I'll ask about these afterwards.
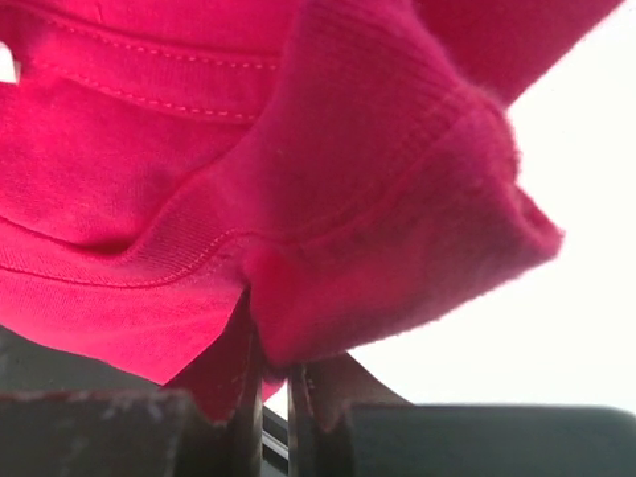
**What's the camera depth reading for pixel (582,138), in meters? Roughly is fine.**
0.23 meters.

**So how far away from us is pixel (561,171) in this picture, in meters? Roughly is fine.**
0.24 meters.

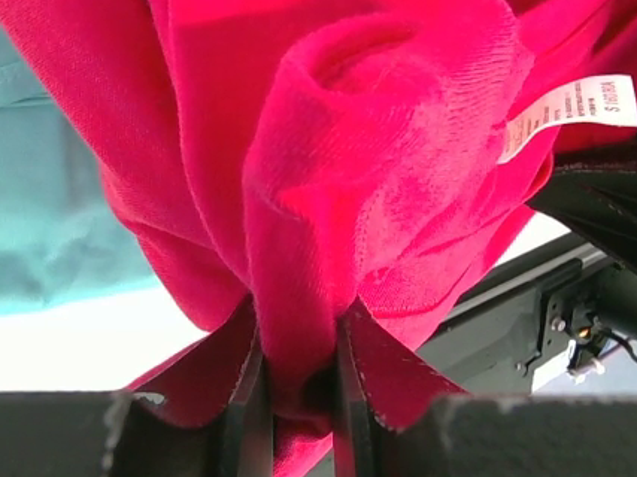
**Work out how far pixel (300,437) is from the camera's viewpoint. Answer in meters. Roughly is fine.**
0.12 meters.

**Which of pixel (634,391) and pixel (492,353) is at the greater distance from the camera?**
Pixel (634,391).

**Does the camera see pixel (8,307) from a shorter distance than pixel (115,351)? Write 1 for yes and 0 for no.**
1

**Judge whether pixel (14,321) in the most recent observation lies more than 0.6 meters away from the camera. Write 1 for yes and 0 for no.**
0

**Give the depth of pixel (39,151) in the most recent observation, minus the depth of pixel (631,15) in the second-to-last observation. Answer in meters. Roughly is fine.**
0.04 meters.

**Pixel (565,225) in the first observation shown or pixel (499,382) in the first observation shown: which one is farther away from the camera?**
Pixel (499,382) in the first observation shown.

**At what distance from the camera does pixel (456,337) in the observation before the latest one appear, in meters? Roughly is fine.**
0.28 meters.

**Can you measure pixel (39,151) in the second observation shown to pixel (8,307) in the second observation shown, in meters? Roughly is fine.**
0.08 meters.

